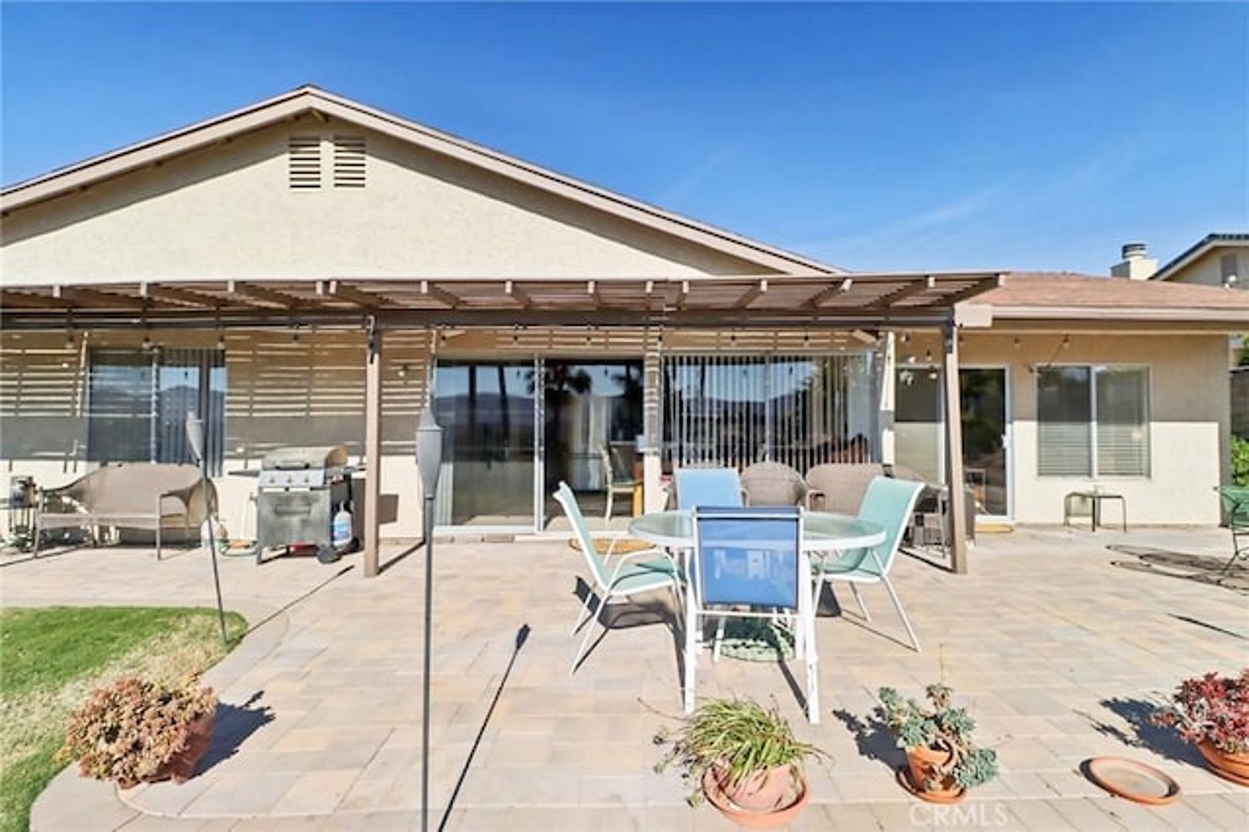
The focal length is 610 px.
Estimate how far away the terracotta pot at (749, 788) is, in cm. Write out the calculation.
Endpoints: (713, 783), (797, 780)
True size ~ 33.4 cm
Size in the image = sqrt((797 - 713)**2 + (783 - 780)**2) = 84 px
Depth = focal length * true size / size in the image = 610 * 33.4 / 84 = 242.5 cm
